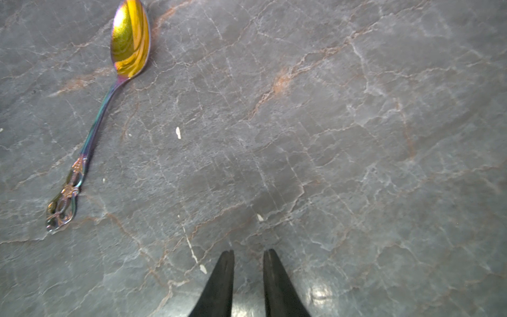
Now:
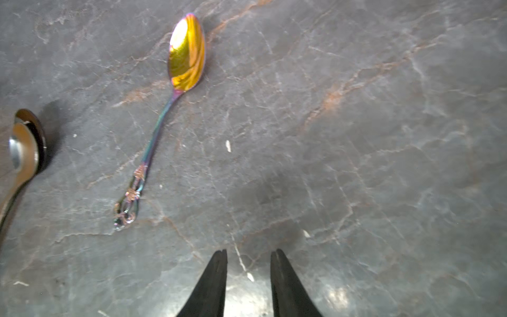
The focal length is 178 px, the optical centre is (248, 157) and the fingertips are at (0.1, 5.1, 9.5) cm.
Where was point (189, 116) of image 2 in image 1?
[136, 104]
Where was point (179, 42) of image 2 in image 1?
[121, 24]
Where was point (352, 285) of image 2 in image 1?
[306, 265]
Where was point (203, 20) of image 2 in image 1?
[151, 6]
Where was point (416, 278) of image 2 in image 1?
[365, 250]
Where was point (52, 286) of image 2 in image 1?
out of view
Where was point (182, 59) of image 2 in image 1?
[125, 43]
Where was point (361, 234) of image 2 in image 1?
[313, 213]
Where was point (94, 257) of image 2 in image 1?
[21, 268]
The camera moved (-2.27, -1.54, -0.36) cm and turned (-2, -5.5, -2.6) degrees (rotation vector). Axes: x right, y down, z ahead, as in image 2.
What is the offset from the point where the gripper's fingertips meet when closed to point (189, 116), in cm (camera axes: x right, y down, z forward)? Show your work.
Same point in image 1: (136, 104)
Lens distortion: small
Corrected for the turn = (136, 104) rotated by (2, 5.5, 2.6) degrees = (160, 96)
Disparity in x = 160 - 189 = -29 px
Pixels from centre = 160 - 248 = -88 px
Depth = (focal length × move right - pixels from centre × move ahead) / disparity = (178 × (-2.27) - (-88) × (-0.36)) / (-29) = (-404.06 - 31.68) / (-29) = -435.74 / (-29) = 15.0 cm
Right of the camera ≈ -5.0 cm
Down from the camera ≈ -3.2 cm
From the fingertips = (right, down, depth) - fingertips = (-5.0, -3.2, 15.0) - (0.1, 5.1, 9.5) = (-5.1, -8.3, 5.5) cm
Would closing now pinch that exact spot? no
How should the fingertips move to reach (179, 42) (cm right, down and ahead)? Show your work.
Same point in image 1: (121, 24)
Lens distortion: small
Corrected for the turn = (121, 24) rotated by (2, 5.5, 2.6) degrees = (148, 17)
Disparity in x = 148 - 179 = -31 px
Pixels from centre = 148 - 248 = -100 px
Depth = (focal length × move right - pixels from centre × move ahead) / disparity = (178 × (-2.27) - (-100) × (-0.36)) / (-31) = (-404.06 - 36) / (-31) = -440.06 / (-31) = 14.2 cm
Right of the camera ≈ -5.6 cm
Down from the camera ≈ -8.6 cm
From the fingertips = (right, down, depth) - fingertips = (-5.6, -8.6, 14.2) - (0.1, 5.1, 9.5) = (-5.7, -13.7, 4.7) cm
Would closing now pinch that exact spot? no
